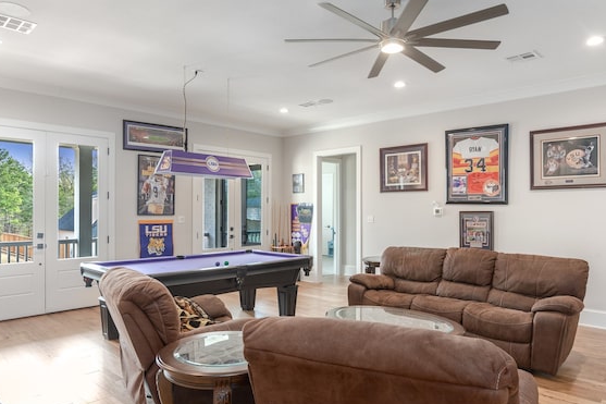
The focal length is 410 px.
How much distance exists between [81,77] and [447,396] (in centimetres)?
510

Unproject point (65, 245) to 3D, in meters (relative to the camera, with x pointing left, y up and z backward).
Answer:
(3.10, -0.57, -5.37)

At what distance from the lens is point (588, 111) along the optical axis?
4837mm

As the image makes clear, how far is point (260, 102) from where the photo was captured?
234 inches

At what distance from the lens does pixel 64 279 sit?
5.33m

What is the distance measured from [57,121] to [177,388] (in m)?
4.26

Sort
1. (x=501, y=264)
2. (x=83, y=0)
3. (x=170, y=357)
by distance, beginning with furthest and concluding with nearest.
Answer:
1. (x=501, y=264)
2. (x=83, y=0)
3. (x=170, y=357)

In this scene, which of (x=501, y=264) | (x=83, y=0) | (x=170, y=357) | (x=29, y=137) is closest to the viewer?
(x=170, y=357)

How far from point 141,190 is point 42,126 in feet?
4.89

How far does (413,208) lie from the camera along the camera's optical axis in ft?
20.6

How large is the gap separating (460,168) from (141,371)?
4.81m

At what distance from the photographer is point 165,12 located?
316cm

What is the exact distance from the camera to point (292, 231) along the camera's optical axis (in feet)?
26.2

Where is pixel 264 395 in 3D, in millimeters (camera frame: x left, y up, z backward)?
(141, -714, -1531)

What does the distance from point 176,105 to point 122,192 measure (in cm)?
150

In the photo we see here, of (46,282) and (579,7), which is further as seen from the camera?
(46,282)

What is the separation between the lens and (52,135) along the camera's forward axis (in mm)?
5239

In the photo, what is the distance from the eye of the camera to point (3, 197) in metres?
4.90

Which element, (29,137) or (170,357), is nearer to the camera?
(170,357)

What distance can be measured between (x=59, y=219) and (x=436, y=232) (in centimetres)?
514

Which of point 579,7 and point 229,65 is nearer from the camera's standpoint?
point 579,7

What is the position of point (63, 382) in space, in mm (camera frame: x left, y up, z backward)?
(1839, -1387, -3169)

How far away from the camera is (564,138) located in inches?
196
